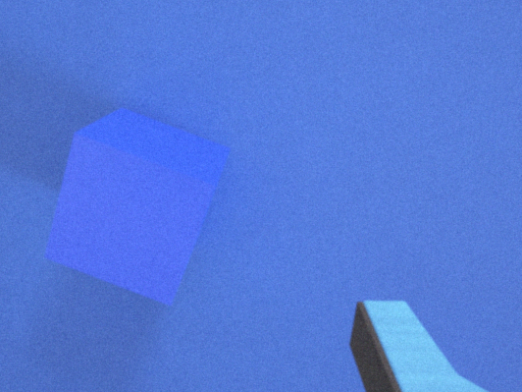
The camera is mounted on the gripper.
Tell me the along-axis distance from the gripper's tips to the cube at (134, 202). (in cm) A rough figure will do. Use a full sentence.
The fingertips would come level with the cube at (134, 202) after a forward move of 6 cm.

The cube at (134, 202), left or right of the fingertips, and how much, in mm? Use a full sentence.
The arm's lateral step to align the jaws with the cube at (134, 202) is 14 mm left.

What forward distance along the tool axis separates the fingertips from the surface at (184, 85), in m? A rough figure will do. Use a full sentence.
Moving straight along its axis, the tool tip reaches the level of the surface at (184, 85) after 0.10 m.

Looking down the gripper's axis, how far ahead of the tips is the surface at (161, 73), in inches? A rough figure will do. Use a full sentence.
The surface at (161, 73) lies ahead of the gripper tips, along the gripper axis, by 4 in.

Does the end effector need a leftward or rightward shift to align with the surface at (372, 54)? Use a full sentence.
Aligning the TCP with the surface at (372, 54) requires a shift to the right.

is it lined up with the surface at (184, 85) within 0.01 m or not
Nope

